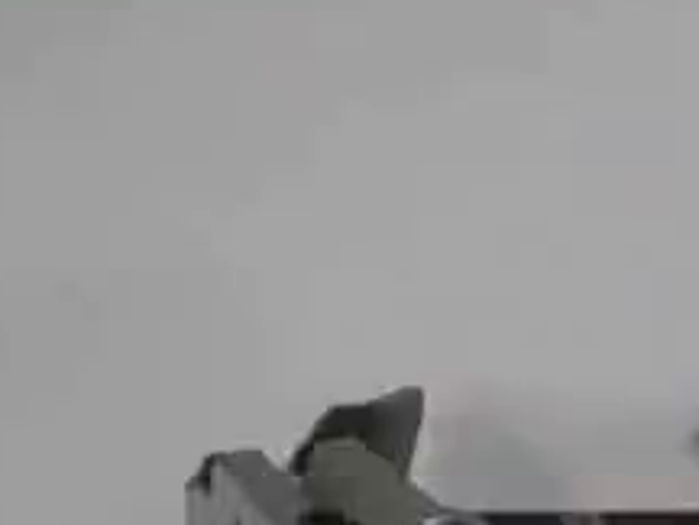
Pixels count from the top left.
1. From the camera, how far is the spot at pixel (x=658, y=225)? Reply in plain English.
Roughly 0.275 m from the viewpoint.
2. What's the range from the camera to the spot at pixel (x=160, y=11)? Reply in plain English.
Somewhere near 0.422 m.
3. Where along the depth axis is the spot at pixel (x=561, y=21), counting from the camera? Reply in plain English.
I'd estimate 0.379 m.
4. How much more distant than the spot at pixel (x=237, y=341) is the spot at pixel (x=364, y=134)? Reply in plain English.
Depth difference is 0.067 m.
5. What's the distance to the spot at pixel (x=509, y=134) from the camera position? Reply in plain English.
0.320 m from the camera.
